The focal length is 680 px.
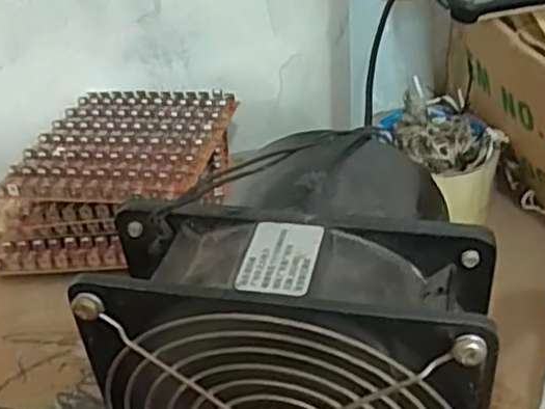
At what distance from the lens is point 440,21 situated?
1.574 feet

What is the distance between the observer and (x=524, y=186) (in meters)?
0.446

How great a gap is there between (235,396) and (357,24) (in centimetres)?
33.5

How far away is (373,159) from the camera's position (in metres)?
0.265

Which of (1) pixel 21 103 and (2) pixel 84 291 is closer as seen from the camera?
(2) pixel 84 291

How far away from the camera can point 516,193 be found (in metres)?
0.454

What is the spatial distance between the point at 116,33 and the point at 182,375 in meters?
0.371

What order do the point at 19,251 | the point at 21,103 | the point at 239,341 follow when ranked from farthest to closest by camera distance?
the point at 21,103 → the point at 19,251 → the point at 239,341

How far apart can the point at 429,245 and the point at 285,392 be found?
60mm

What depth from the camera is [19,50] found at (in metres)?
0.511

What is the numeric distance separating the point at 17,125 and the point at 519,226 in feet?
1.255

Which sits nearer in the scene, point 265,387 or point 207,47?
point 265,387

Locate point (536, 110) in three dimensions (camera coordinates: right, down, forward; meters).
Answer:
(0.143, -0.051, 0.368)

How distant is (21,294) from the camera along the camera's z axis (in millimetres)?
425

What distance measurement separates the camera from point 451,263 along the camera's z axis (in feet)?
0.660

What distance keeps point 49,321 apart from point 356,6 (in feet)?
0.931

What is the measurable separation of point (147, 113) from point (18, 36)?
0.374 feet

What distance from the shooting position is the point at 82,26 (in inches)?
20.08

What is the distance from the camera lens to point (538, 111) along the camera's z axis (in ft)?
1.201

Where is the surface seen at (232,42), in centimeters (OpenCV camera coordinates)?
(-3.3, -13.1, 55.3)

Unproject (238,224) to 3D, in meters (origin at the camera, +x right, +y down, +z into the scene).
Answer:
(-0.011, 0.006, 0.212)

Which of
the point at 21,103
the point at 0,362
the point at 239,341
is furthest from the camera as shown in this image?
the point at 21,103
